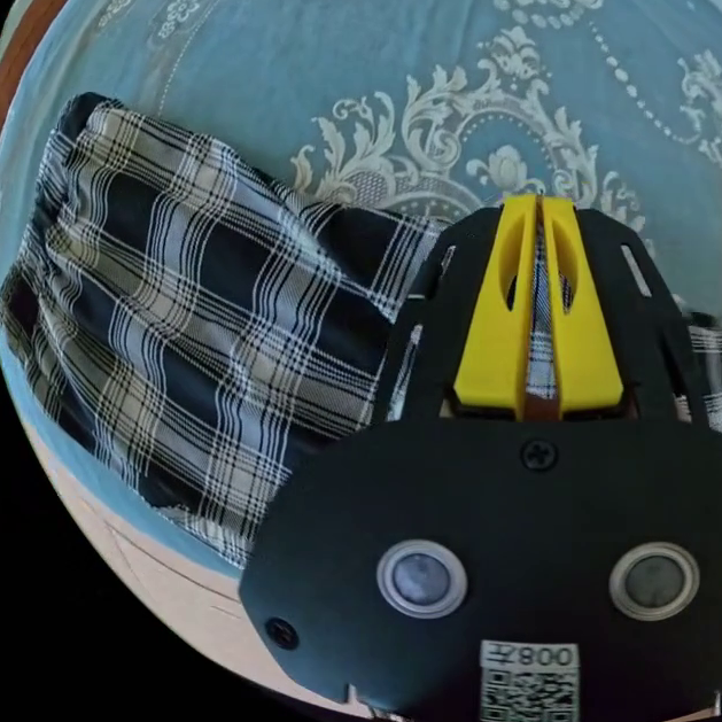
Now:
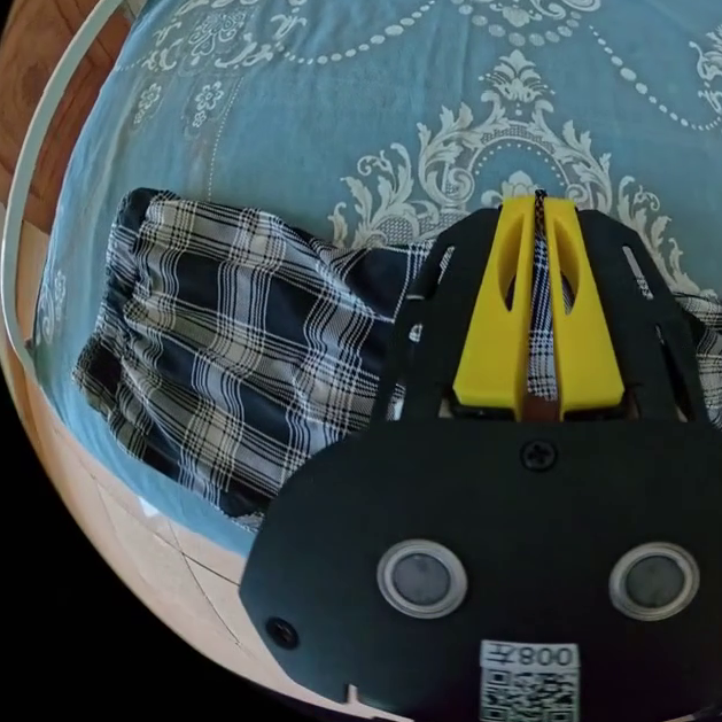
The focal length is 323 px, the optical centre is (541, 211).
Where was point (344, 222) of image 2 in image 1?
[310, 167]
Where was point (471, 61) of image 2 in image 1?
[471, 26]
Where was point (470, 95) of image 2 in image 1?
[466, 59]
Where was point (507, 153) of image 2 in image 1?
[498, 125]
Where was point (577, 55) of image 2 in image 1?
[576, 46]
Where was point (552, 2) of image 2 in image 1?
out of view
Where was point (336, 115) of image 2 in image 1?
[320, 50]
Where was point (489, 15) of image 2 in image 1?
out of view
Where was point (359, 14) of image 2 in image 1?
out of view
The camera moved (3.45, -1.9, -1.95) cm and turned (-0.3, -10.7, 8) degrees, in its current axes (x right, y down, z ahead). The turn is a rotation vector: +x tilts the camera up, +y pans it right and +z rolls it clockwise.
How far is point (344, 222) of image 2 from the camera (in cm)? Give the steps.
In image 1: (310, 167)
Lens distortion: too large to triangulate
Depth: about 22.8 cm
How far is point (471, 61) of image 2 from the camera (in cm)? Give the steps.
In image 1: (471, 26)
Lens distortion: too large to triangulate
Depth: about 31.2 cm
